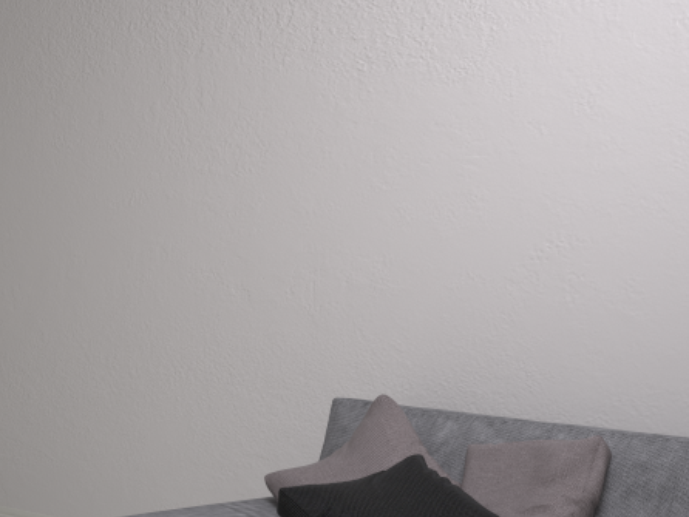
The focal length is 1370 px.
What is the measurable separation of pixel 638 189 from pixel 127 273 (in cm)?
197

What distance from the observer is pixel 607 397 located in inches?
141

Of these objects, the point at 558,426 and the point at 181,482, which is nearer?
the point at 558,426

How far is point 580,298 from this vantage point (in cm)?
364

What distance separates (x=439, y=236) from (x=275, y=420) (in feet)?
2.77

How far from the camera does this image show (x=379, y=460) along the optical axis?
3.40 metres

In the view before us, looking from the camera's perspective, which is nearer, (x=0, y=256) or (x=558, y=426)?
(x=558, y=426)

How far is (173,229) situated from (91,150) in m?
0.52

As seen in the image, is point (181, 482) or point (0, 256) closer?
point (181, 482)

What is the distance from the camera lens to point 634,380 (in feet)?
11.6

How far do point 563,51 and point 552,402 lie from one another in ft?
3.10

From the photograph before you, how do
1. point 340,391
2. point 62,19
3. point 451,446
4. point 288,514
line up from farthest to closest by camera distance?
point 62,19 → point 340,391 → point 451,446 → point 288,514

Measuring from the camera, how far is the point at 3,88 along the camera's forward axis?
17.3 ft

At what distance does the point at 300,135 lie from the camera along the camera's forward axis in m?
4.29

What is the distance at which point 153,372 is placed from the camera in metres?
4.68

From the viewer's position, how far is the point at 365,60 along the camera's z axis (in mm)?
4137

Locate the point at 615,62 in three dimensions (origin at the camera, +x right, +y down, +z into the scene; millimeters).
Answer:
(709, -513, 3602)

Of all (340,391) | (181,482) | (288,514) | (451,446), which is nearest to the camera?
(288,514)

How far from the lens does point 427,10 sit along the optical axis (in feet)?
13.1

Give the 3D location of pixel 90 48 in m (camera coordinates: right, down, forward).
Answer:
(-0.92, -0.76, 4.95)

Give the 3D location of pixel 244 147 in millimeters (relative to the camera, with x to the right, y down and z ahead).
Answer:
(-323, -359, 4443)

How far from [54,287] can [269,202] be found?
43.4 inches

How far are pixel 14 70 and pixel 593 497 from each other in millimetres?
3066
